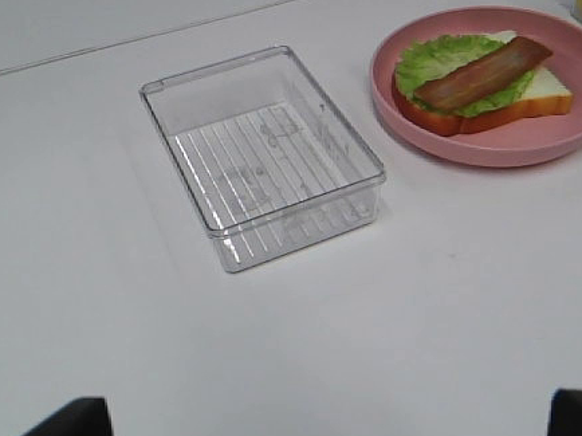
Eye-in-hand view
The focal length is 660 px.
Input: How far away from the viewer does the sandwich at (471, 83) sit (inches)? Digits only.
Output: 21.9
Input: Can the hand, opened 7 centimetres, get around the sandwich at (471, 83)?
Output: no
